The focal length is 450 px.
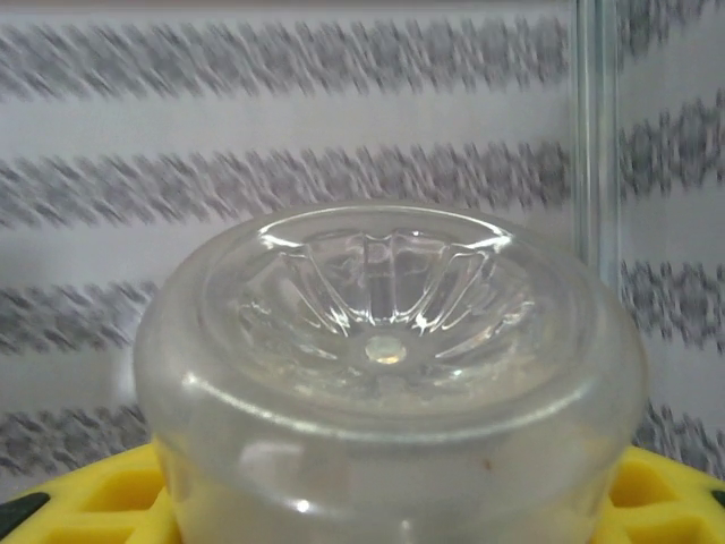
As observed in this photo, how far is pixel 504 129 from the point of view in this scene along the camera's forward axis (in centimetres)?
49.4

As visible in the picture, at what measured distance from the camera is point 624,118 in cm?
44.9

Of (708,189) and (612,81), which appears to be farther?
(612,81)

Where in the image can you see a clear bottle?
(385, 363)

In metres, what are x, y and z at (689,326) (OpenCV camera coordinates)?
(0.283, 0.043, 0.382)

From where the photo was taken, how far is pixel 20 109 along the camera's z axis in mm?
459

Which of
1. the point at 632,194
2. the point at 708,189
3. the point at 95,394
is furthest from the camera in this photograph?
the point at 95,394

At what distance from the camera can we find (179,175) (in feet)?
1.560

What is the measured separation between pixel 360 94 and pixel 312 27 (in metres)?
0.087

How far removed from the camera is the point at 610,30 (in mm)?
455

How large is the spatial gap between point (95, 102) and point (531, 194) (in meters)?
0.481

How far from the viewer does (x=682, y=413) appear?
394 mm

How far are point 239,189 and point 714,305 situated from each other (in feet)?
1.480

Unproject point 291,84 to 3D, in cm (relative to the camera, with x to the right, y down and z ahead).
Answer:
(-7.7, -20.7, 47.8)

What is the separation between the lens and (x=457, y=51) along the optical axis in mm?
486

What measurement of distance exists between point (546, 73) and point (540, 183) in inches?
4.78

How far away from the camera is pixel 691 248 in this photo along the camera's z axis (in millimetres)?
375
